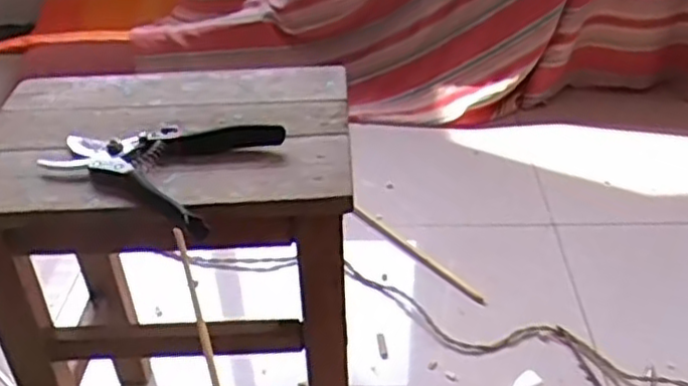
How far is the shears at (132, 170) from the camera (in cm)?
61.0
